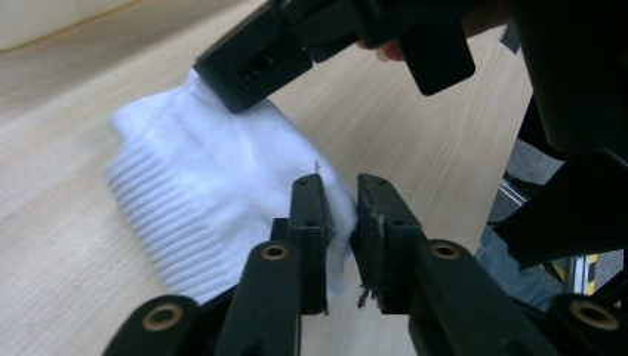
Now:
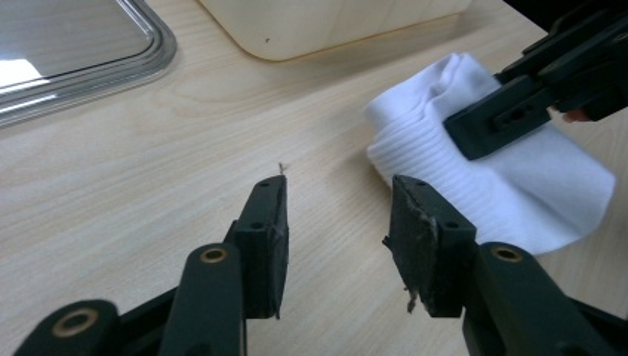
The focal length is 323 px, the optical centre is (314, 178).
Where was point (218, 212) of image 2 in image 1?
out of view
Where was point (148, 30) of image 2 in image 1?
out of view
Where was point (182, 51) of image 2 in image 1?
out of view
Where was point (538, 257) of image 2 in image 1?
hidden
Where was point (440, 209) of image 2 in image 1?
on the gripper
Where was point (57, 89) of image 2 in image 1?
out of view
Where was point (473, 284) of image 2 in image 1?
on the gripper
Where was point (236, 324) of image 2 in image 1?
on the gripper
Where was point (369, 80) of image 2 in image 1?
[161, 57]
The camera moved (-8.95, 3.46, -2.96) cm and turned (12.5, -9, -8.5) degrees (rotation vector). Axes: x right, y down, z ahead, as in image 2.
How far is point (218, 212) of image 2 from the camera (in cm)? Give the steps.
Same point in image 1: out of view, so can't triangulate
Depth by eye: about 14.4 cm
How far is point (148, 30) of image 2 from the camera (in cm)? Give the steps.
Same point in image 1: out of view, so can't triangulate
Depth by eye: about 19.1 cm
